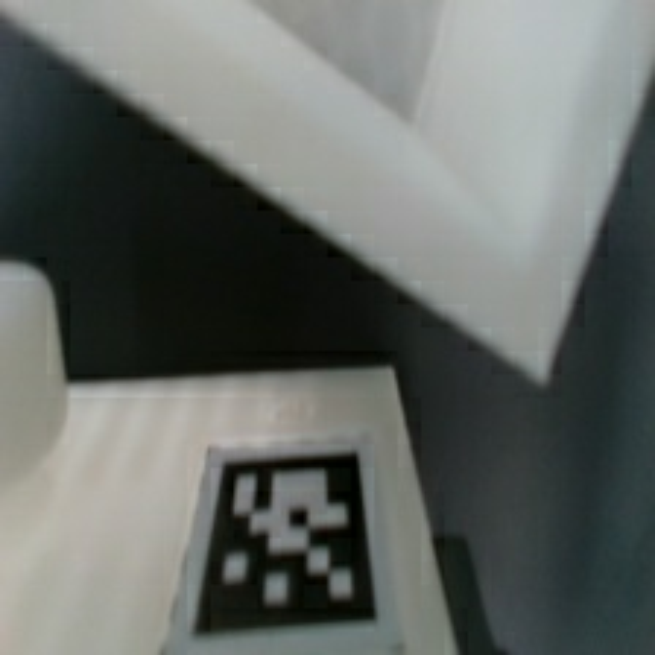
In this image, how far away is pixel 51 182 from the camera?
0.075 m

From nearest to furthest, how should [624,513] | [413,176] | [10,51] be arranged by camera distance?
[413,176]
[10,51]
[624,513]

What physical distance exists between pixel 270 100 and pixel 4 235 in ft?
0.217

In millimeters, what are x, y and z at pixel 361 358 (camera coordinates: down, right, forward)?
(4, 5, 85)

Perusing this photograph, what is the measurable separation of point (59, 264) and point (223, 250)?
0.089 ft

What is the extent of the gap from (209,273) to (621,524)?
8.7cm

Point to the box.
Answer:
(133, 483)

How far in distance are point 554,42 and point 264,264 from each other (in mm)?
51

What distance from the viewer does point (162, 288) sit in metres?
0.080

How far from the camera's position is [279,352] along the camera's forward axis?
0.274 ft

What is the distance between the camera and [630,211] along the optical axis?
0.268 feet

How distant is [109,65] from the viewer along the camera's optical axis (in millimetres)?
32

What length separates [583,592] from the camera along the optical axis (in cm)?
9.8

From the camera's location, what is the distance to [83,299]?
79 mm

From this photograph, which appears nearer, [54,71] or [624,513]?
[54,71]

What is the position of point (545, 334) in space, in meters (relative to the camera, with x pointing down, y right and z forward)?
(0.001, 0.017, 0.038)

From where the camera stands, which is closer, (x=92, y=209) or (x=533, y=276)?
(x=533, y=276)

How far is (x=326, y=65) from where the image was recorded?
0.073 m
